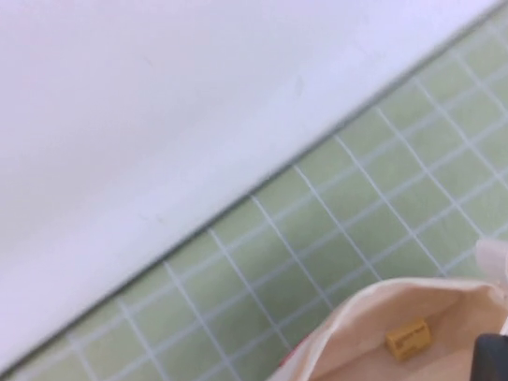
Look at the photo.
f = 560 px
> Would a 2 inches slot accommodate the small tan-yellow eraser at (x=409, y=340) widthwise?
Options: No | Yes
Yes
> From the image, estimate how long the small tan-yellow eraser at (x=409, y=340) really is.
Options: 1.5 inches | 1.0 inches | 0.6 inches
1.5 inches
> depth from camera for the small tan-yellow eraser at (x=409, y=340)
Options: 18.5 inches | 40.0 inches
18.5 inches
